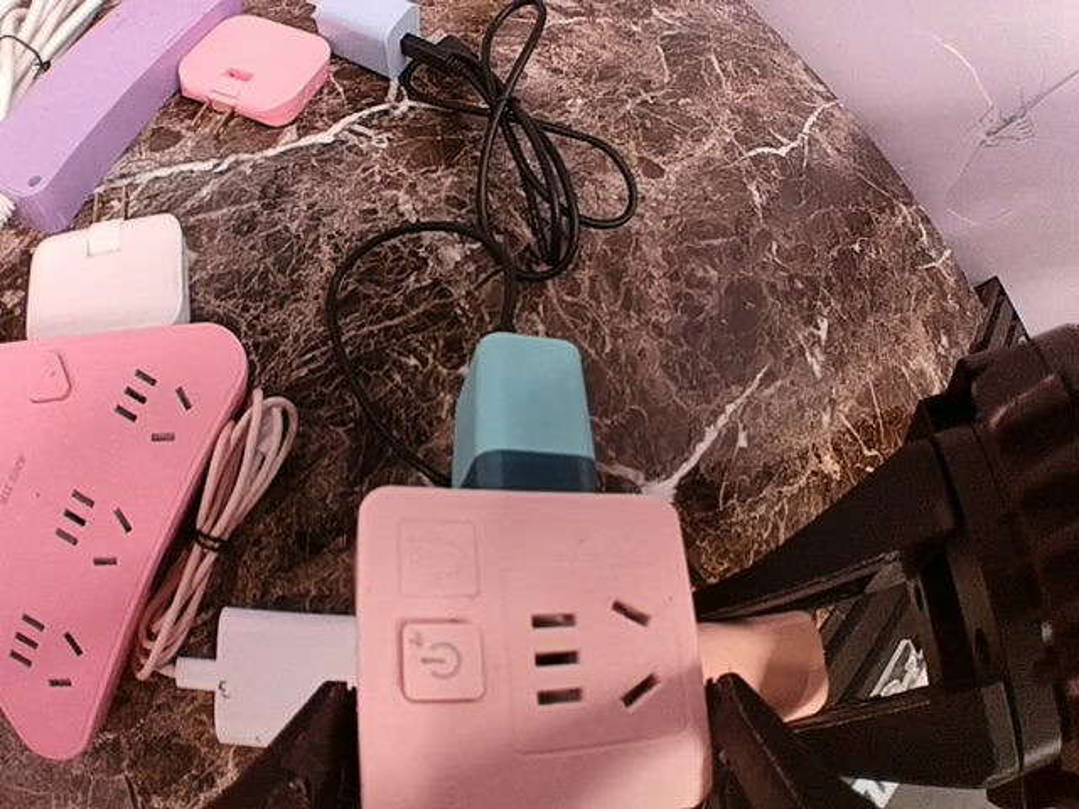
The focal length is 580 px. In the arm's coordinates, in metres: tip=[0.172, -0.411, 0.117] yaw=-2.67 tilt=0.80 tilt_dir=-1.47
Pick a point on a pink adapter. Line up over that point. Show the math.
Pink adapter: at (113, 420)
Where the gripper would land: (538, 713)
Offset right in the image: about -0.105 m
Offset up in the image: about 0.064 m
Image right, in the arm's axes = (cos(yaw), sin(yaw)) = (cos(-2.67), sin(-2.67)) = (-0.891, -0.454)
Image up, in the arm's axes = (-sin(yaw), cos(yaw)) = (0.454, -0.891)
Move = offset right * image right + offset up * image up = -0.105 * (-0.891, -0.454) + 0.064 * (0.454, -0.891) = (0.123, -0.009) m
Goal = tip + move = (0.172, -0.411) + (0.123, -0.009) = (0.295, -0.420) m
Distance to move = sqrt(0.123^2 + (-0.009)^2) = 0.123 m
Lined up to begin with (within 0.02 m)? 0.123 >= 0.02, so no
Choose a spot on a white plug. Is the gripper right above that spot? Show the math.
White plug: at (275, 656)
Where the gripper would land: (538, 713)
Offset right in the image: about -0.050 m
Offset up in the image: about 0.001 m
Image right, in the arm's axes = (cos(yaw), sin(yaw)) = (cos(-2.67), sin(-2.67)) = (-0.891, -0.454)
Image up, in the arm's axes = (-sin(yaw), cos(yaw)) = (0.454, -0.891)
Move = offset right * image right + offset up * image up = -0.050 * (-0.891, -0.454) + 0.001 * (0.454, -0.891) = (0.045, 0.022) m
Goal = tip + move = (0.172, -0.411) + (0.045, 0.022) = (0.217, -0.389) m
Distance to move = sqrt(0.045^2 + 0.022^2) = 0.050 m
Lined up (within 0.02 m)? 0.050 >= 0.02, so no
